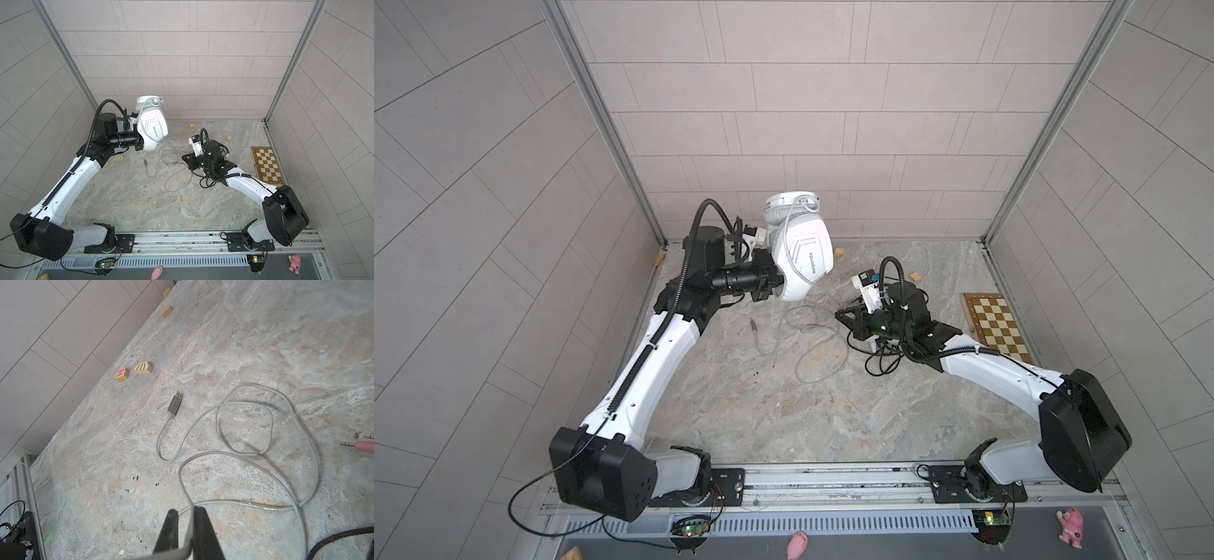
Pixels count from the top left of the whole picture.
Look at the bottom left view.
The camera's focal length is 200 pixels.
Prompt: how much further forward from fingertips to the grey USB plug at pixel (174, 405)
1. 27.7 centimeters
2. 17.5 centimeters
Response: 1. 27.7 centimeters

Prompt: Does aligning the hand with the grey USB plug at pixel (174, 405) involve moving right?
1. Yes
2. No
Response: 2. No

